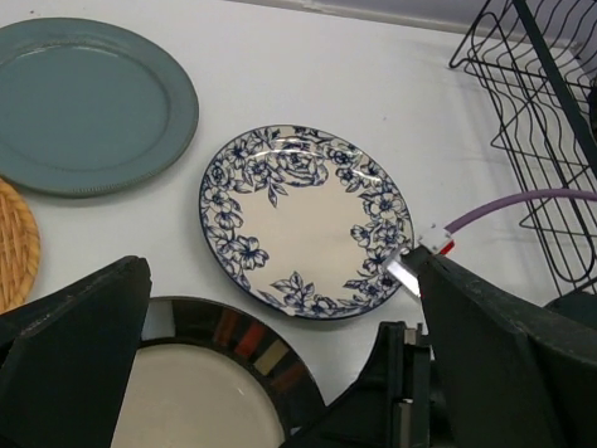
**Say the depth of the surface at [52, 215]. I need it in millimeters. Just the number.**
414

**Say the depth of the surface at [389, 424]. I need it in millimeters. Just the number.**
301

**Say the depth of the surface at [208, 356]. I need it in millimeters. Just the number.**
363

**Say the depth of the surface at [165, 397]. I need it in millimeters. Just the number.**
350

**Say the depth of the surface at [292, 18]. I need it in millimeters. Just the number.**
659

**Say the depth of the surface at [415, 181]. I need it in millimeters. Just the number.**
569

